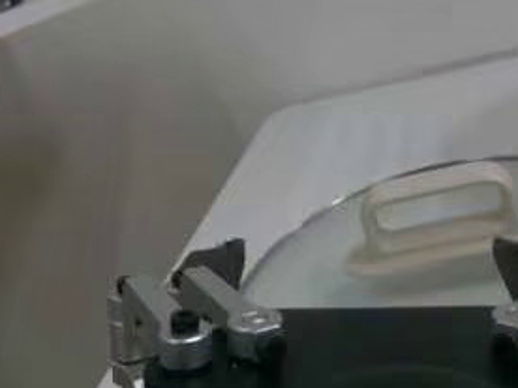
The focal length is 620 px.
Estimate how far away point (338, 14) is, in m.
0.72
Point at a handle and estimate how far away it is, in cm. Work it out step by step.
Location: (472, 227)
Edge pixels: (431, 172), (442, 244)
Size in the image = √((442 − 431)² + (244 − 172)²) = 73 px
Actual size ≈ 4.1 cm
Distance from the camera = focal length × actual size ÷ size in the image = 620 × 4.1 ÷ 73 = 34.8 cm
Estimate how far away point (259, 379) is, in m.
0.14
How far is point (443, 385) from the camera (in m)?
0.14
